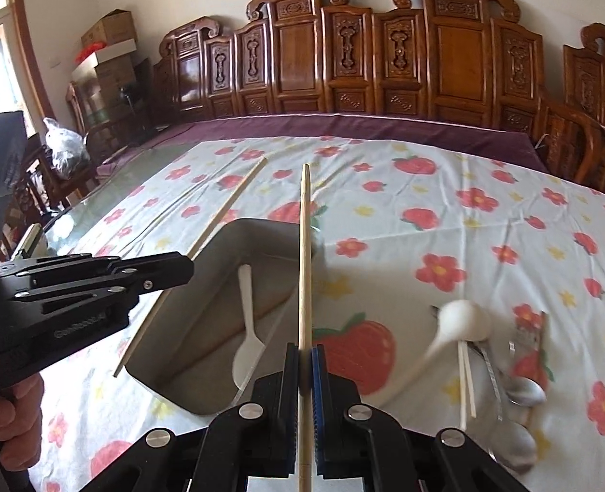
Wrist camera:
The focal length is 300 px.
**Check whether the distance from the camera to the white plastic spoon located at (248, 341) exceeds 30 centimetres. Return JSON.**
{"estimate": false}

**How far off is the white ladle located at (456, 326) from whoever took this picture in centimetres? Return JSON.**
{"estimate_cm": 22.1}

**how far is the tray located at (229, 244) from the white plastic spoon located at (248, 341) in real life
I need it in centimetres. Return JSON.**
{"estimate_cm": 12.4}

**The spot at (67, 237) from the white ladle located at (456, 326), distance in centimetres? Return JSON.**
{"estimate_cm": 76.8}

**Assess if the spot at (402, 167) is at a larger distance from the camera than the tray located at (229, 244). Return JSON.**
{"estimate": true}

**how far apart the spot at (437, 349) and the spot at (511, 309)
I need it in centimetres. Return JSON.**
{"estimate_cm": 10.2}

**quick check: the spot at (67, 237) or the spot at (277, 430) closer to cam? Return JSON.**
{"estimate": "spot at (277, 430)"}

